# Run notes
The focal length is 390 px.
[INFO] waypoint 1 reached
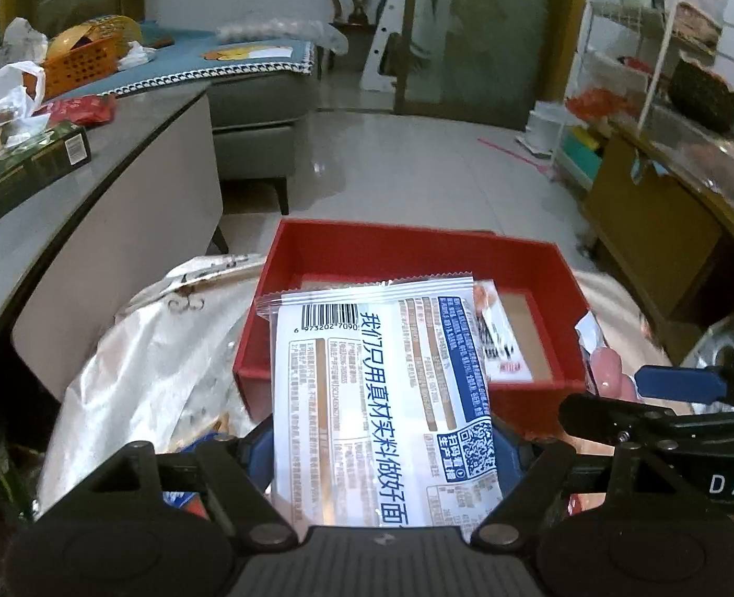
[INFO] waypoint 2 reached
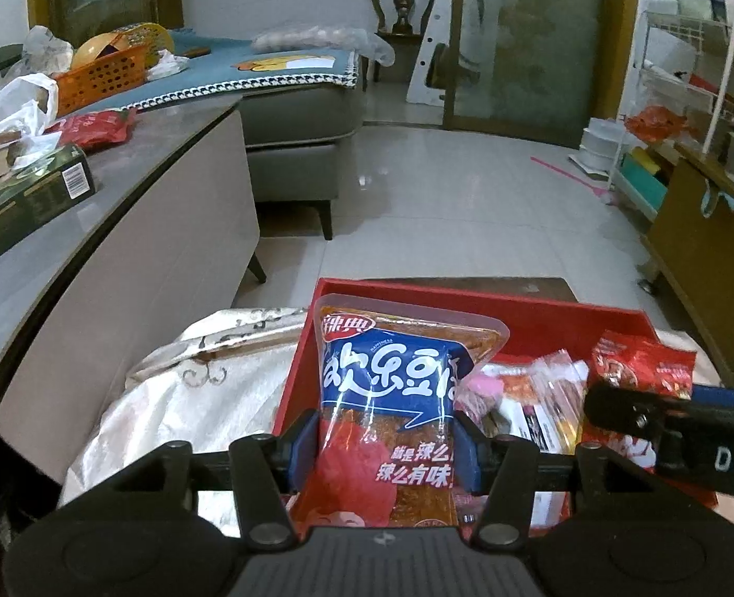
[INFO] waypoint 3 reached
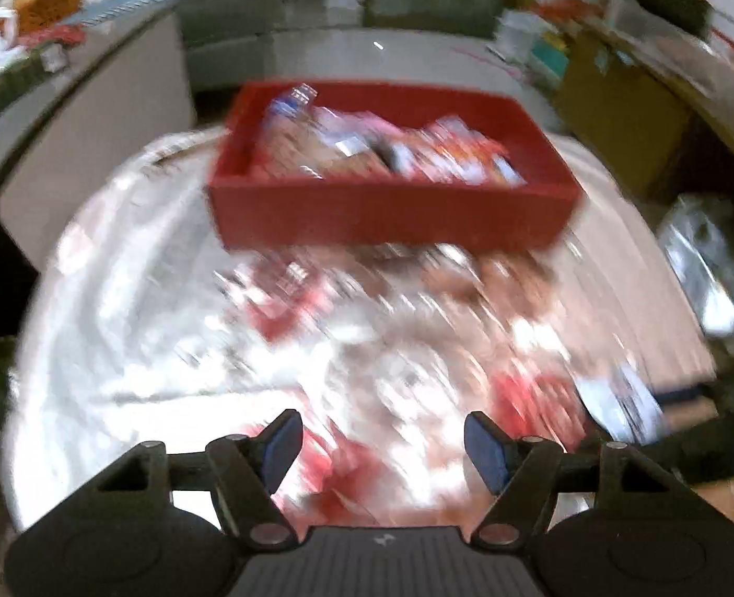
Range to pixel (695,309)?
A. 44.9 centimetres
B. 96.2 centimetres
A
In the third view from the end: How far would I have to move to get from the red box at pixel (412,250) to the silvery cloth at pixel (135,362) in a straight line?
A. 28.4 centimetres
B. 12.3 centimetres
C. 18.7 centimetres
A
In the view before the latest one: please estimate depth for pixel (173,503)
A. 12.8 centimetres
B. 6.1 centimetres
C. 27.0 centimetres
B
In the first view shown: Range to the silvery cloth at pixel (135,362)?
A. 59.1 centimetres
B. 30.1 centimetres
B
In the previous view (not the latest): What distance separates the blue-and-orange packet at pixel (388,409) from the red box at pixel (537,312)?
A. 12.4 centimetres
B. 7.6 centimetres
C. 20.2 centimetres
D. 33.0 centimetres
C
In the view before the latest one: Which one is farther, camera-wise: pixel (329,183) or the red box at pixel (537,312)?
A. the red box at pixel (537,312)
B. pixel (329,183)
B
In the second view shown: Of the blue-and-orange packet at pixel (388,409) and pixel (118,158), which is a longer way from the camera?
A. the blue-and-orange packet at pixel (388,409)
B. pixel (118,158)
B
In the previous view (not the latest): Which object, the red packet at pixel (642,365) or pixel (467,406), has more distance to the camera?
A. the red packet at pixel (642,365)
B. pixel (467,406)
B
